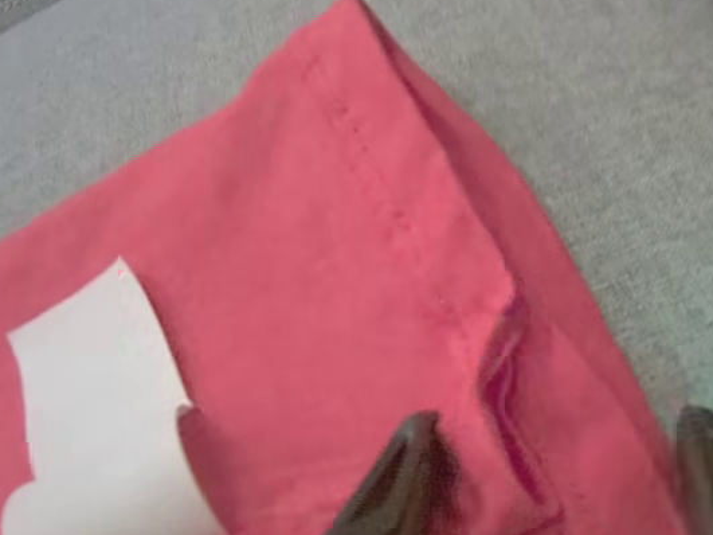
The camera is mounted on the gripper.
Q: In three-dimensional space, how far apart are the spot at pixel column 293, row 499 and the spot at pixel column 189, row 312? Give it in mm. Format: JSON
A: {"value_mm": 40}
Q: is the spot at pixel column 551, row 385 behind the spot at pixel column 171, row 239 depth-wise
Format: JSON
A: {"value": false}
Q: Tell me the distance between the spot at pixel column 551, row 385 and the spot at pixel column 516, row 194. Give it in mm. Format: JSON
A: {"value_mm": 38}
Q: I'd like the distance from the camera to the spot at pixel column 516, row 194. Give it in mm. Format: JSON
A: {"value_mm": 118}
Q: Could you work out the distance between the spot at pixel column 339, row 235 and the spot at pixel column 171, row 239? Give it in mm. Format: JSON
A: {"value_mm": 33}
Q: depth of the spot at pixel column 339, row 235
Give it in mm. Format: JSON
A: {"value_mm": 121}
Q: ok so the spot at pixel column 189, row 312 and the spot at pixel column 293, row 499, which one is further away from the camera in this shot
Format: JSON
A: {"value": "spot at pixel column 189, row 312"}
